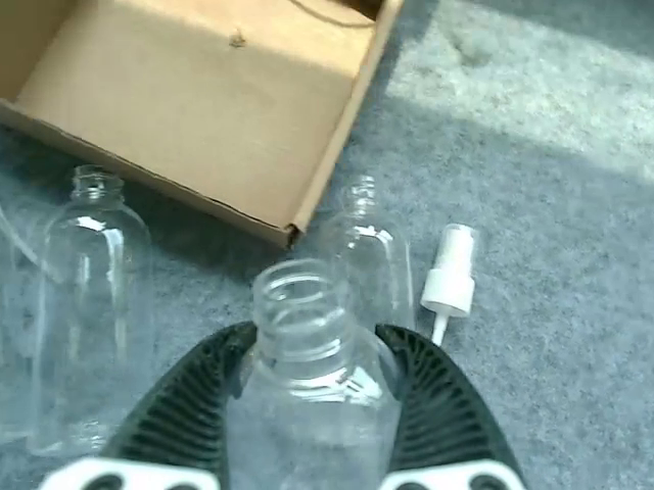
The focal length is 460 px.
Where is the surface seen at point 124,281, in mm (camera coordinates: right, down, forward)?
(-96, 16, 206)

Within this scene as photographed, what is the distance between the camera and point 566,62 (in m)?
0.278

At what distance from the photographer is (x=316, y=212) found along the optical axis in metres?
0.229

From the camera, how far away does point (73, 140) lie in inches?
7.09

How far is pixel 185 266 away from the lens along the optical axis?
212 mm

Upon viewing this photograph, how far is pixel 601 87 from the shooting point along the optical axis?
0.915ft

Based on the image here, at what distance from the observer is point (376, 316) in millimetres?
221

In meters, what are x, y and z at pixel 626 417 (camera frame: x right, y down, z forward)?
(0.147, 0.087, 0.235)

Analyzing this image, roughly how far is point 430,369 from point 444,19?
0.768 ft

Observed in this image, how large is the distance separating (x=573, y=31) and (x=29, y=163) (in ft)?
1.019

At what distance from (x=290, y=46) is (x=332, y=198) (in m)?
0.086

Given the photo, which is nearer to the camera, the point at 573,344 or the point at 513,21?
the point at 573,344

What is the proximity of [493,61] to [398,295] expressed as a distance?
151 millimetres

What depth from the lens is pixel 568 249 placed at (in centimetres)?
25.0

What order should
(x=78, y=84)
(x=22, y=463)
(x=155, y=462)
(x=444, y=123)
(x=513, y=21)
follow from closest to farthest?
(x=155, y=462) → (x=22, y=463) → (x=78, y=84) → (x=444, y=123) → (x=513, y=21)

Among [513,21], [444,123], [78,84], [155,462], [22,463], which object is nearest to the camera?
[155,462]

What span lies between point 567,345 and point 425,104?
14.8cm

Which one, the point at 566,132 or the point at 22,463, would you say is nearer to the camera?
the point at 22,463

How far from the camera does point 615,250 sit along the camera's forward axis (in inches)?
10.03

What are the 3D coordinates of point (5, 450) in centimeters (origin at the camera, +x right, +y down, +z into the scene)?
(-13.5, 8.3, 18.4)

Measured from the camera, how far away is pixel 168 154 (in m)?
0.221
